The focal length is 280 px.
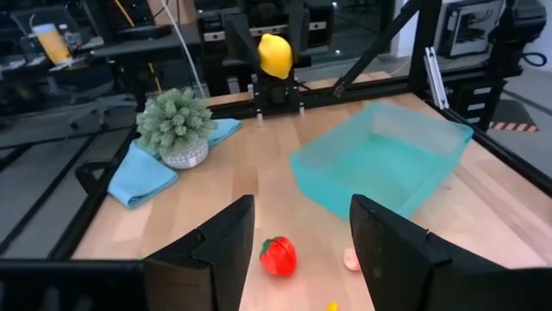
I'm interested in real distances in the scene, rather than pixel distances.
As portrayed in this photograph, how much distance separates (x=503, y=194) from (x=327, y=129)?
0.34 meters

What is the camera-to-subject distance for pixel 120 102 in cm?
297.1

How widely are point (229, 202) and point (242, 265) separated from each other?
399 mm

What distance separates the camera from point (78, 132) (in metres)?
2.66

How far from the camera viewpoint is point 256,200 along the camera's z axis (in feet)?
1.53

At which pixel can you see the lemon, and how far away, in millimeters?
(275, 54), 336 millimeters

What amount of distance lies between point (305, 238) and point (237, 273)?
33.2 cm

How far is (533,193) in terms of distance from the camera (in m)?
0.41

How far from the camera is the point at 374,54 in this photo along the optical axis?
66.3cm

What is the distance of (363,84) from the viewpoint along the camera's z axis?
762 millimetres

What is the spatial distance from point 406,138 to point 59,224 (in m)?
1.97

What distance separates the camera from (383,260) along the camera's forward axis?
0.08 metres

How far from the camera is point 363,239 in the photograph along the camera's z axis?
0.307 feet

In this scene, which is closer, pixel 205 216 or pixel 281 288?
pixel 281 288

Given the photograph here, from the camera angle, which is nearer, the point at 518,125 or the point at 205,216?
the point at 205,216

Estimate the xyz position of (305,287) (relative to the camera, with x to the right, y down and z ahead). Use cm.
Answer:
(3.3, 15.6, 33.7)

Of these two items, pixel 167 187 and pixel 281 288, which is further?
pixel 167 187

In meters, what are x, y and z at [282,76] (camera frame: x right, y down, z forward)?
(0.005, -0.103, 0.350)

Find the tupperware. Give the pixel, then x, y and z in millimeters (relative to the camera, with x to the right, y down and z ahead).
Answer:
(379, 164), at (183, 11, 508)
